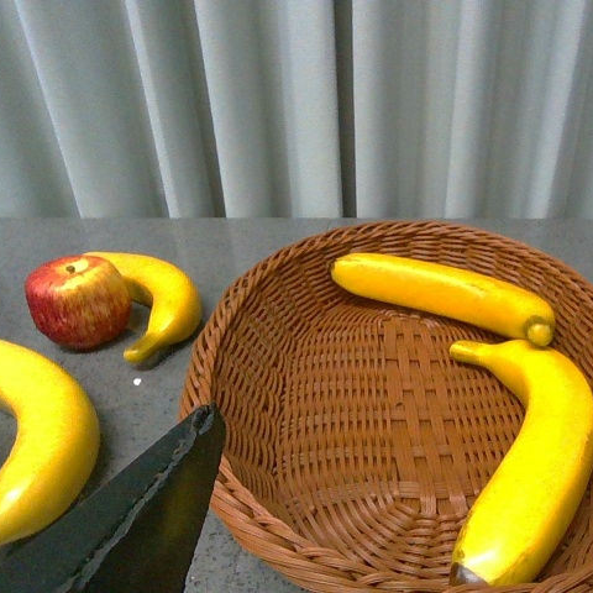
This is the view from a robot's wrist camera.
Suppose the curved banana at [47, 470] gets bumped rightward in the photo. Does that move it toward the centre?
Yes
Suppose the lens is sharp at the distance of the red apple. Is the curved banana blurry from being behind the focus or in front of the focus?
In front of the focus
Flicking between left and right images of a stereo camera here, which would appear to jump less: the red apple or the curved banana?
The red apple
